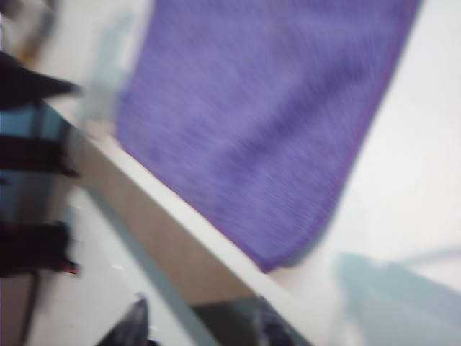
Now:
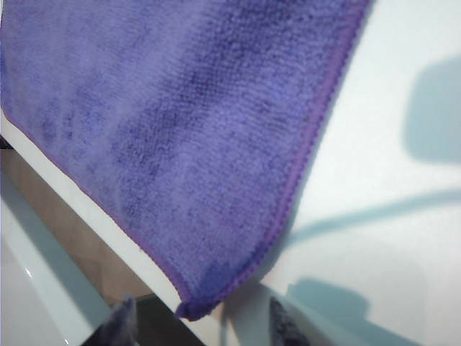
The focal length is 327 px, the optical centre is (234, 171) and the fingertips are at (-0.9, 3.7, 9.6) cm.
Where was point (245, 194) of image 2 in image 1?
[304, 195]
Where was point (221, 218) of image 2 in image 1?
[286, 211]
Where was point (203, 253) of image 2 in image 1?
[271, 236]
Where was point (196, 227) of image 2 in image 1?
[267, 219]
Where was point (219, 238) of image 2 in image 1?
[283, 224]
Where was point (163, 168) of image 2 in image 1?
[247, 179]
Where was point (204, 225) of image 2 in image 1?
[273, 217]
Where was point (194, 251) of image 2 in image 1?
[264, 235]
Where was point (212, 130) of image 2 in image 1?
[284, 154]
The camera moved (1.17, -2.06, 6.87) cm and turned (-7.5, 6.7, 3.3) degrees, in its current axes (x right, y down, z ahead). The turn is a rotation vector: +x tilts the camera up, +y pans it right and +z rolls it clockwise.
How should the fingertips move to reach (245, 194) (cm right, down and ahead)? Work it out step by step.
Match in image 1: (304, 195)
Lens distortion: small
Corrected for the turn = (304, 195) rotated by (7.5, -6.7, -3.3) degrees = (265, 149)
Shift in y = 149 − 194 = -45 px
Pixels from centre = 149 − 171 = -22 px
Depth = (focal length × move down − pixels from centre × move ahead) ÷ shift = (327 × (-2.06) − (-22) × 6.87) ÷ (-45) = (-673.62 − (-151.14)) ÷ (-45) = -522.48 ÷ (-45) = 11.6 cm
Right of the camera = (x − centre x) × depth ÷ focal length = (245 − 234) × 11.6 ÷ 327 = 0.4 cm
Down from the camera = (y − centre y) × depth ÷ focal length = (194 − 171) × 11.6 ÷ 327 = 0.8 cm
From the fingertips = (right, down, depth) − fingertips = (0.4, 0.8, 11.6) − (-0.9, 3.7, 9.6) = (1.3, -2.9, 2.0) cm
Would closing now pinch that exact spot? no
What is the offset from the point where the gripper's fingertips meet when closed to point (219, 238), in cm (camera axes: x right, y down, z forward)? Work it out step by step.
Match in image 1: (283, 224)
Lens distortion: small
Corrected for the turn = (283, 224) rotated by (7.5, -6.7, -3.3) degrees = (246, 179)
Shift in y = 179 − 238 = -59 px
Pixels from centre = 179 − 171 = 8 px
Depth = (focal length × move down − pixels from centre × move ahead) ÷ shift = (327 × (-2.06) − 8 × 6.87) ÷ (-59) = (-673.62 − 54.96) ÷ (-59) = -728.58 ÷ (-59) = 12.3 cm
Right of the camera = (x − centre x) × depth ÷ focal length = (219 − 234) × 12.3 ÷ 327 = -0.6 cm
Down from the camera = (y − centre y) × depth ÷ focal length = (238 − 171) × 12.3 ÷ 327 = 2.5 cm
From the fingertips = (right, down, depth) − fingertips = (-0.6, 2.5, 12.3) − (-0.9, 3.7, 9.6) = (0.3, -1.2, 2.7) cm
Would closing now pinch that exact spot? no
